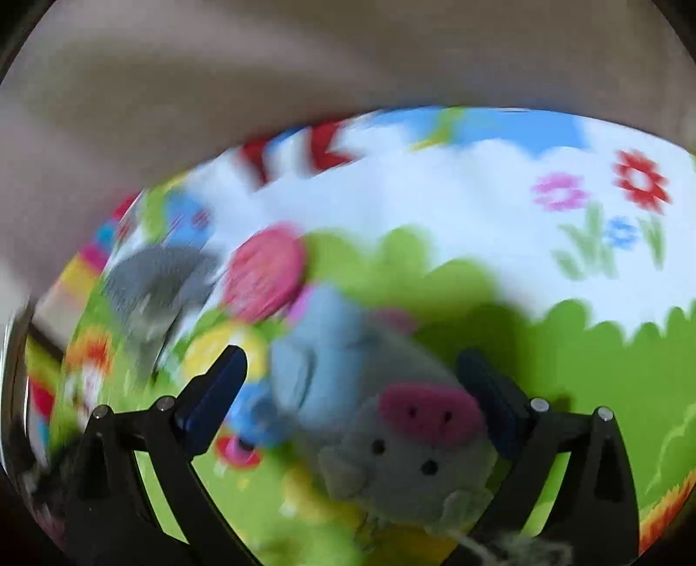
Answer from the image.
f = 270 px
depth at the grey plush pig at pixel (x=392, y=418) (metres): 0.08
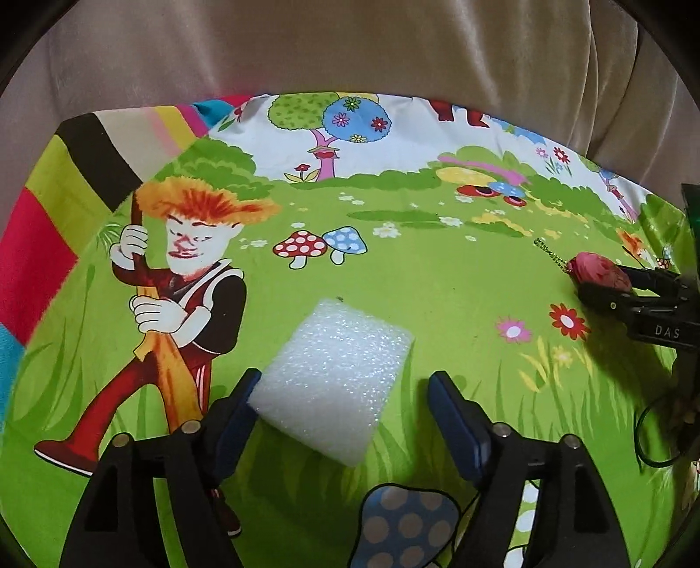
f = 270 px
depth at the cartoon-print sheet at pixel (x=437, y=279) (metres): 0.17
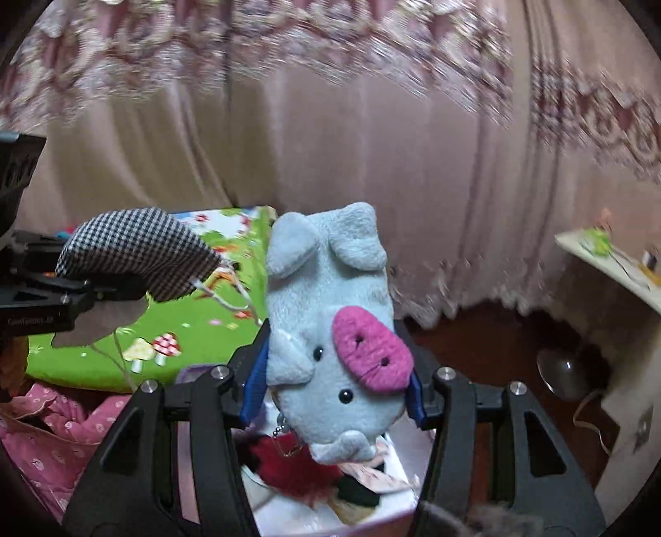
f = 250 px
depth at point (x=303, y=265) (metres): 0.12
